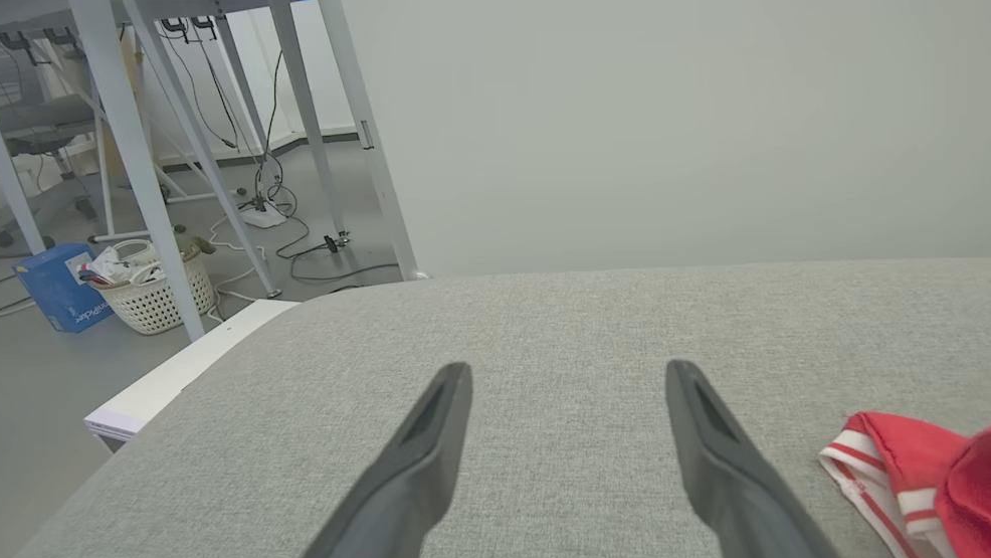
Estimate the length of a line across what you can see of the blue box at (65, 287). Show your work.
Real span ≈ 22.7 cm
Endpoints: (47, 250), (86, 328)
Apparent span = sqrt((86 - 47)^2 + (328 - 250)^2) = 87 px
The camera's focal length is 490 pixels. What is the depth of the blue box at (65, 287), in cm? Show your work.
Depth = focal length * real span / apparent span = 490 * 22.7 / 87 = 127.9 cm
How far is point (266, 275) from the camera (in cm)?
130.3
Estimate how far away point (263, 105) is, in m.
2.49
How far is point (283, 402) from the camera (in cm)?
31.6
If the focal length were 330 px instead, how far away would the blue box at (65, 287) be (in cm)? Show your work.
Depth = focal length * real span / apparent span = 330 * 22.7 / 87 = 86.1 cm
